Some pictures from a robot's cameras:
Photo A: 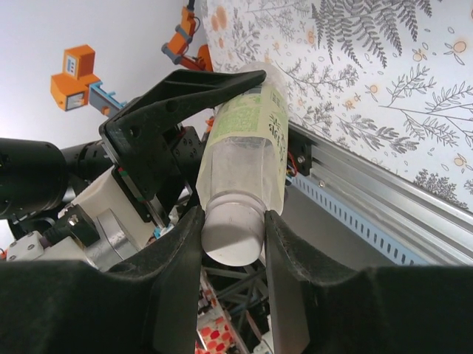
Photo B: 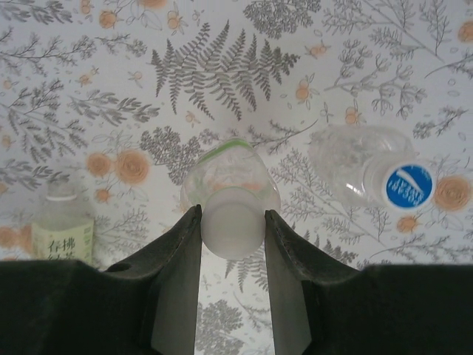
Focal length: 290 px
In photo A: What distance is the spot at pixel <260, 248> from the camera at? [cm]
13.1 centimeters.
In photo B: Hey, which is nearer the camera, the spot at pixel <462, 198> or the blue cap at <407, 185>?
The blue cap at <407, 185>.
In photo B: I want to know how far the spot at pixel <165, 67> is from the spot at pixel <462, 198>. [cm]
35.2 centimeters.
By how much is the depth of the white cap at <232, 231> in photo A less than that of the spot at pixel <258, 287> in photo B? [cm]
22.9 centimeters.
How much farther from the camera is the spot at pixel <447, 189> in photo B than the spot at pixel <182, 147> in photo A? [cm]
6.1 centimeters.
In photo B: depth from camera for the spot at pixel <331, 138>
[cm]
31.3 centimeters.
